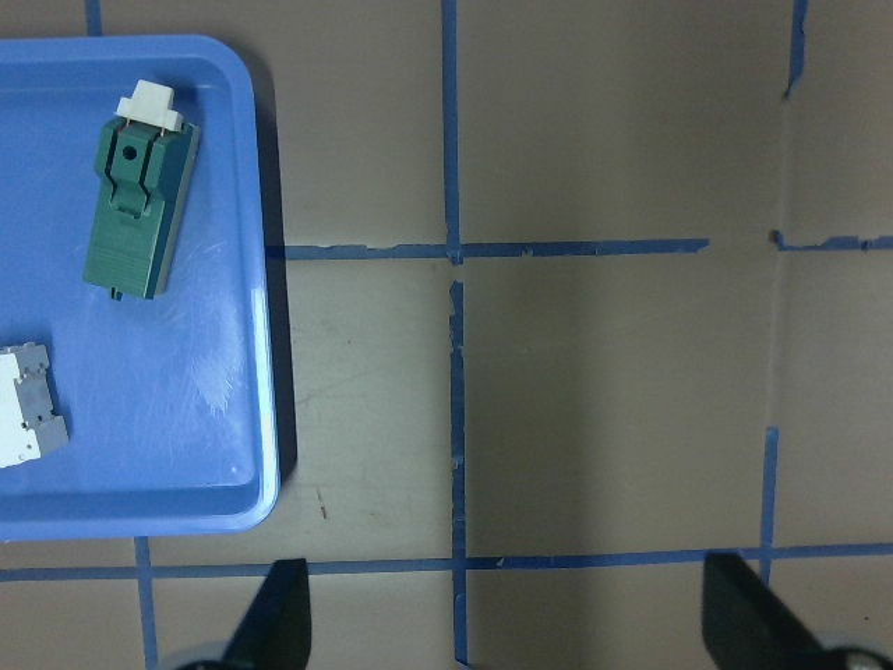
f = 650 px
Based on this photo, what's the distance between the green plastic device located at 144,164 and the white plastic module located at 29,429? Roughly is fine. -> 8 in
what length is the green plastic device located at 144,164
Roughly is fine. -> 5 in
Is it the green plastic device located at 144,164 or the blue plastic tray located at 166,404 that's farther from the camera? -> the blue plastic tray
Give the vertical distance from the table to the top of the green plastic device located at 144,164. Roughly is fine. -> 2 in
